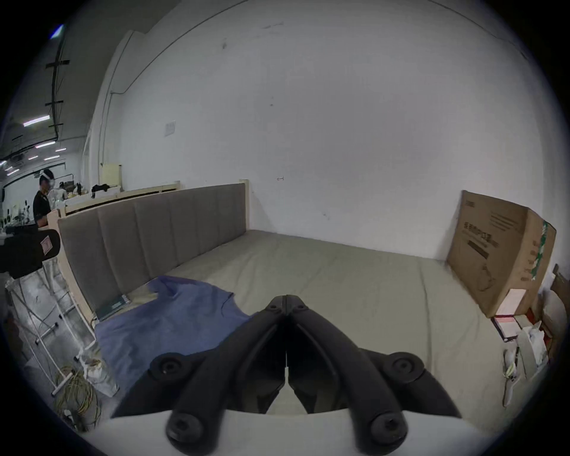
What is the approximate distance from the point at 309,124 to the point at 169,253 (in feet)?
3.540

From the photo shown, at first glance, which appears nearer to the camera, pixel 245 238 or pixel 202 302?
pixel 202 302

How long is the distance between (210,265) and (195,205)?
31.1cm

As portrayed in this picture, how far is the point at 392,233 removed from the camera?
93.0 centimetres

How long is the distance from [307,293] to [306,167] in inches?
30.46

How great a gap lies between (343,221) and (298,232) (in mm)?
323

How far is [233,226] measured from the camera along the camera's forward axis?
3.602 feet

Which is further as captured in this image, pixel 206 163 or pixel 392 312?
pixel 206 163

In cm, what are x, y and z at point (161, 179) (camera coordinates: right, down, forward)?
(-149.0, -59.1, 163.2)

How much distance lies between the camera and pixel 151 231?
560 mm

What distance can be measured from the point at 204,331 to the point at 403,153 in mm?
1249

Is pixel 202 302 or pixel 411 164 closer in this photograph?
pixel 202 302

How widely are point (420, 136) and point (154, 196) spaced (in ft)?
4.668

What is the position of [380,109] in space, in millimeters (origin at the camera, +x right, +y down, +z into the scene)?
(578, -720, 743)

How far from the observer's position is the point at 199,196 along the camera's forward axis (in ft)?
2.598

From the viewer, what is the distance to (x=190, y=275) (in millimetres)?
643

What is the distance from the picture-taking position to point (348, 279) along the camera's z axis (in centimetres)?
68.0

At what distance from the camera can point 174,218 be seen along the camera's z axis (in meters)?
0.663

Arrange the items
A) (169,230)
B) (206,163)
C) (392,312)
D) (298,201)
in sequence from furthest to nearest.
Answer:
1. (206,163)
2. (298,201)
3. (169,230)
4. (392,312)

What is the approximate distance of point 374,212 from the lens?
3.102 ft

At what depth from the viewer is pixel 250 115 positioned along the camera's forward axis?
41.55 inches

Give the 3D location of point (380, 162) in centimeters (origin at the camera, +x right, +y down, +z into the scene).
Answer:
(56.6, -39.0, 85.4)

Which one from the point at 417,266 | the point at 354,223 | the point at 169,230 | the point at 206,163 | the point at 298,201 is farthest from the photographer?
the point at 206,163
